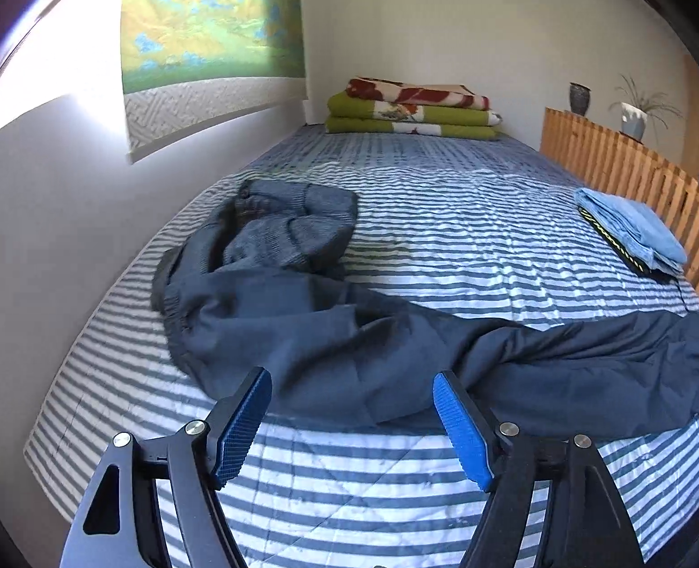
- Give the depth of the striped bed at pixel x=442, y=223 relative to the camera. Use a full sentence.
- The scene depth at the striped bed at pixel x=442, y=223 is 46.0 centimetres.
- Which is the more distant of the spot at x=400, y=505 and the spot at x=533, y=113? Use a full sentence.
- Of the spot at x=400, y=505 and the spot at x=533, y=113, the one farther from the camera is the spot at x=533, y=113.
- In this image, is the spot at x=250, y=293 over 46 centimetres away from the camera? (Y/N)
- N
